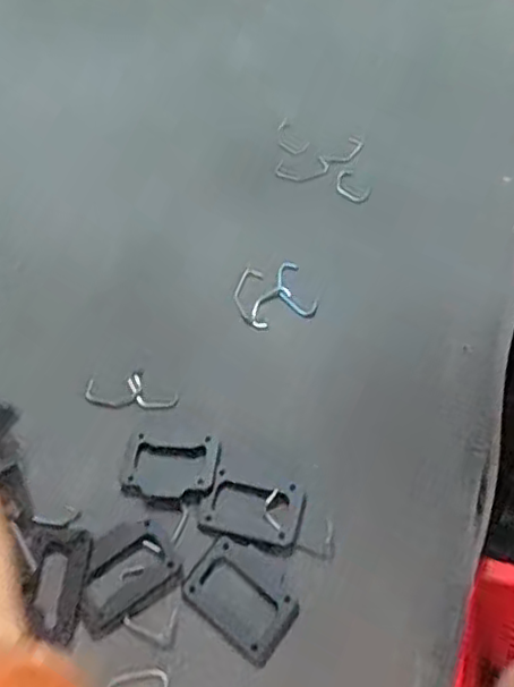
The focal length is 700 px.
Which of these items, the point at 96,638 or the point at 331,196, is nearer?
the point at 96,638

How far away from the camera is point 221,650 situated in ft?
1.166

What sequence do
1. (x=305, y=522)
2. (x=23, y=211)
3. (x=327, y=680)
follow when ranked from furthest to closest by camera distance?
(x=23, y=211) > (x=305, y=522) > (x=327, y=680)

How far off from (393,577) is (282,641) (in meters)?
0.062

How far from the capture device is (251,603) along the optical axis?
36.4 centimetres

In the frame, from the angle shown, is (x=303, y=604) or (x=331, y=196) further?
(x=331, y=196)

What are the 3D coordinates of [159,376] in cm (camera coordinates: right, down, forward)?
(-6.0, 1.8, 43.9)

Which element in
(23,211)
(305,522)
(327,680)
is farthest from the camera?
(23,211)

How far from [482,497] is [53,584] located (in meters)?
0.226

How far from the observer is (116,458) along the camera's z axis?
412 mm

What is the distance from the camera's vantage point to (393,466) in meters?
0.407

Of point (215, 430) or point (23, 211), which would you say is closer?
point (215, 430)

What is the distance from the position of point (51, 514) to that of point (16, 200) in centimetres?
24.0

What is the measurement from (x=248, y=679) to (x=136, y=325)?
0.218m

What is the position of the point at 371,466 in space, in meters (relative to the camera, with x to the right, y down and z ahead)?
(0.063, 0.065, 0.407)

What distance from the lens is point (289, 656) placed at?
0.352m

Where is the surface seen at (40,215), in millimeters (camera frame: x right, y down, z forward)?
(-161, -94, 506)

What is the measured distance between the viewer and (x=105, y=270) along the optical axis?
495 millimetres

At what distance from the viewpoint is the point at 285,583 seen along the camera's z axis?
36.8cm

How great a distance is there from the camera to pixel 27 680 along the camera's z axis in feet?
0.848

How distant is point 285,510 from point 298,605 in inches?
1.75

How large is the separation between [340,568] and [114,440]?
0.470ft

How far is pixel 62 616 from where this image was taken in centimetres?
36.7
